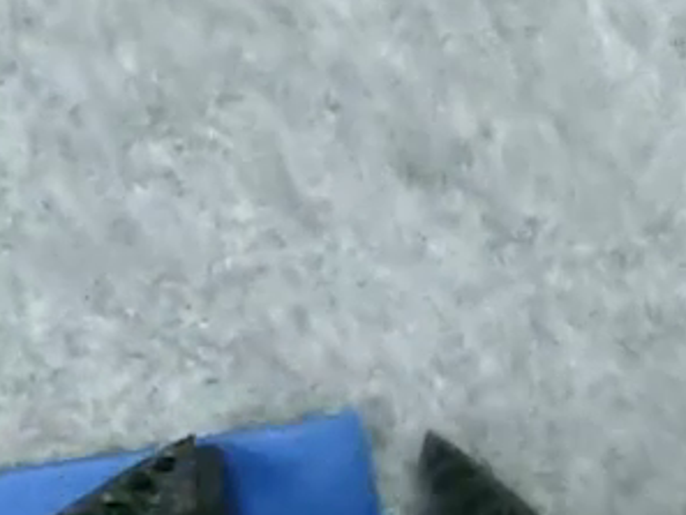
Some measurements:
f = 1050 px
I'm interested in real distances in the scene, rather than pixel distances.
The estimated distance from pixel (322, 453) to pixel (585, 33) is 6.4 cm.
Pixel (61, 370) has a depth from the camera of 13.6 cm.
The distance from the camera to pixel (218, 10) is 14.0 cm.
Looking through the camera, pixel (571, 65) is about 14.1 cm away.
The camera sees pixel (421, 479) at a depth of 12.9 cm.
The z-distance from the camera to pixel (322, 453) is 13.3 cm.
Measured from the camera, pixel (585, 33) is 14.1 cm away.
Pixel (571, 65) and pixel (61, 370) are 7.8 cm apart.
